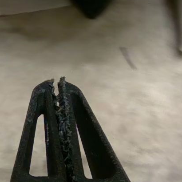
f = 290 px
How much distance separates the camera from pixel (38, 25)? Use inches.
roughly 36 inches

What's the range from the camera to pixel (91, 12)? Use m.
roughly 0.93 metres

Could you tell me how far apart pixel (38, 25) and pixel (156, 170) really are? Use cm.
roughly 55 centimetres

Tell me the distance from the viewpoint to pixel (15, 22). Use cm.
roughly 89 centimetres

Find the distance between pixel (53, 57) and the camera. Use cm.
roughly 88 centimetres

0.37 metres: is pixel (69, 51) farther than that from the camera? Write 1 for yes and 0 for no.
1

